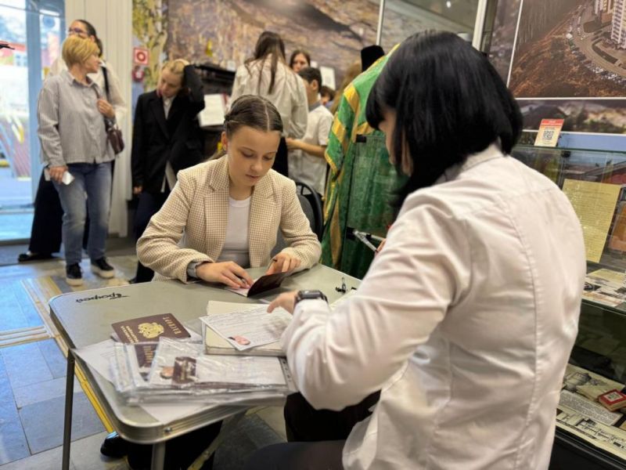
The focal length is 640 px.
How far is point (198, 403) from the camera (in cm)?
110.2
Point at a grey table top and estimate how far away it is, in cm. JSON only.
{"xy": [157, 300], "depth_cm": 148.0}
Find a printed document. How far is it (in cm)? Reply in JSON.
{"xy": [250, 327], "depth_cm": 132.0}
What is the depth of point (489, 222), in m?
0.977
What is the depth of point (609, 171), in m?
1.706
